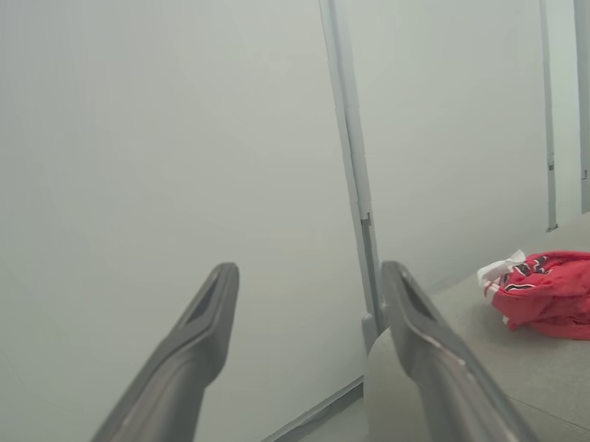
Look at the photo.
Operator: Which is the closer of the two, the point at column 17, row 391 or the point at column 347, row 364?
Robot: point at column 17, row 391
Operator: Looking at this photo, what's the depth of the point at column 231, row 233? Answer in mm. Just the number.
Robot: 648
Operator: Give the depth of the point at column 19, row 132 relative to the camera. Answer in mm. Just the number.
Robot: 460
